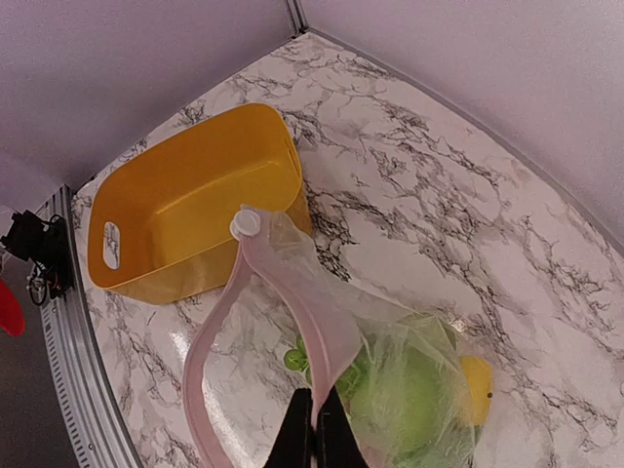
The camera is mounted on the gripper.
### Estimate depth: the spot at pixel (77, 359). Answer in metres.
Approximately 0.456 metres.

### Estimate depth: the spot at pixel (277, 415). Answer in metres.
Approximately 0.355 metres.

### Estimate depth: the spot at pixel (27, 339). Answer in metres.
Approximately 0.503 metres.

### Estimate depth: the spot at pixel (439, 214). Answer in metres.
Approximately 0.423 metres.

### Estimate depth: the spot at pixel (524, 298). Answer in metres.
Approximately 0.342 metres.

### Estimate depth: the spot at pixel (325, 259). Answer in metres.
Approximately 0.436 metres.

